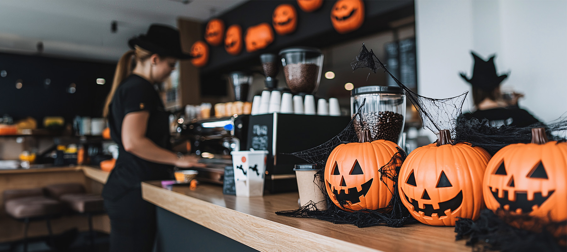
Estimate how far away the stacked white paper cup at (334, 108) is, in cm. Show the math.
Edge pixels: (334, 97), (334, 115)
Actual span ≈ 7.7 cm
Apparent span = 115 − 97 = 18 px
Focal length ≈ 350 px
Depth = focal length × actual span / apparent span = 350 × 7.7 / 18 = 149.7 cm
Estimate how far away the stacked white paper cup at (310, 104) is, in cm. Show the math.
Edge pixels: (309, 94), (309, 114)
Actual span ≈ 8.4 cm
Apparent span = 114 − 94 = 20 px
Depth = focal length × actual span / apparent span = 350 × 8.4 / 20 = 147.0 cm
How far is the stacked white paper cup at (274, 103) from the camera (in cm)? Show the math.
Edge pixels: (276, 90), (273, 112)
Actual span ≈ 9.2 cm
Apparent span = √((276 − 273)² + (112 − 90)²) = 22 px
Depth = focal length × actual span / apparent span = 350 × 9.2 / 22 = 146.4 cm
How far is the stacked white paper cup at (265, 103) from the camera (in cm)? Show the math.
Edge pixels: (266, 90), (262, 113)
Actual span ≈ 10.2 cm
Apparent span = √((266 − 262)² + (113 − 90)²) = 23 px
Depth = focal length × actual span / apparent span = 350 × 10.2 / 23 = 155.2 cm
